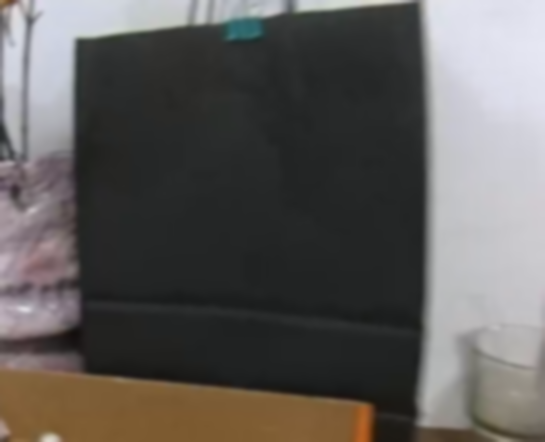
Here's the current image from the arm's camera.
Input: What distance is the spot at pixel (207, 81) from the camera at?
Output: Approx. 36.6 cm
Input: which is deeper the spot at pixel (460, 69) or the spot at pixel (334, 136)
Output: The spot at pixel (460, 69)
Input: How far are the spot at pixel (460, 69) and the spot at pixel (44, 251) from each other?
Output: Approx. 36.1 cm
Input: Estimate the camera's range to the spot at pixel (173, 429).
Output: Approx. 37.5 cm
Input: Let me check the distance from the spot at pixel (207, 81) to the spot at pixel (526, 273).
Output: Approx. 29.2 cm
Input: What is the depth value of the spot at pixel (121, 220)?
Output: Approx. 38.4 cm
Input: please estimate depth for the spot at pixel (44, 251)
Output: Approx. 40.7 cm
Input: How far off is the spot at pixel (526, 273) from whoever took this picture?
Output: Approx. 42.4 cm
